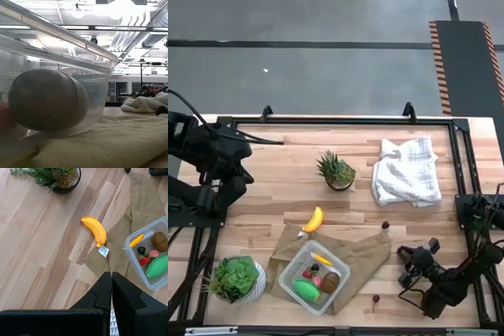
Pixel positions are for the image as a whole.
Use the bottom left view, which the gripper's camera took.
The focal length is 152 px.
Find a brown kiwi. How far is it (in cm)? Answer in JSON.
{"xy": [160, 242], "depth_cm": 46.1}
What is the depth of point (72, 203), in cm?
44.6
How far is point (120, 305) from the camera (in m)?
0.081
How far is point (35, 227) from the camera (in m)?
0.411
